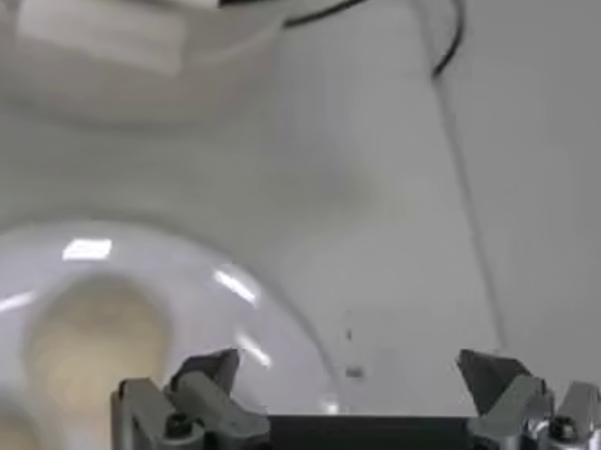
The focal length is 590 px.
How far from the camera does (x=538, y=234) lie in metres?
0.487

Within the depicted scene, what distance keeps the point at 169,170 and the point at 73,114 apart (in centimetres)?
7.6

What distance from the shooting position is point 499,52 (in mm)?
540

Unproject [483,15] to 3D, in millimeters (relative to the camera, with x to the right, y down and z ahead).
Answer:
(178, -204, 565)

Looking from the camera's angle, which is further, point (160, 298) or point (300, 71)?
point (300, 71)

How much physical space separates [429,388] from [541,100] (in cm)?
25.9

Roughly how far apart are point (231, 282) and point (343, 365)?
0.109 meters

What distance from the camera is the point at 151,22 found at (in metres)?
0.323

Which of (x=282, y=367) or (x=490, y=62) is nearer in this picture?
(x=282, y=367)

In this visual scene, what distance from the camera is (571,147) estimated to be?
0.458m

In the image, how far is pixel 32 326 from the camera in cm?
34.7

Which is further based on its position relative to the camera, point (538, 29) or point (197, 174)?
point (538, 29)

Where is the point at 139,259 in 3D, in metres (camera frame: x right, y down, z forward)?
(-0.103, 0.022, 0.381)

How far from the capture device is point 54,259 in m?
0.360

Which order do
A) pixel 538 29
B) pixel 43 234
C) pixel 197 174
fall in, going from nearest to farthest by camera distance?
pixel 43 234
pixel 197 174
pixel 538 29

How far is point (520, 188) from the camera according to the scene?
509 millimetres

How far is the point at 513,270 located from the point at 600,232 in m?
0.097

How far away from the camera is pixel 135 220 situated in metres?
0.415

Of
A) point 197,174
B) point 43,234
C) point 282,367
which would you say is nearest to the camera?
point 43,234

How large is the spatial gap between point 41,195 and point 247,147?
162 mm

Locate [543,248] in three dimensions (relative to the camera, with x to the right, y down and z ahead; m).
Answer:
(0.203, 0.020, 0.482)

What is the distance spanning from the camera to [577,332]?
44.6cm

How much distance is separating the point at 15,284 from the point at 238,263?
14.9cm
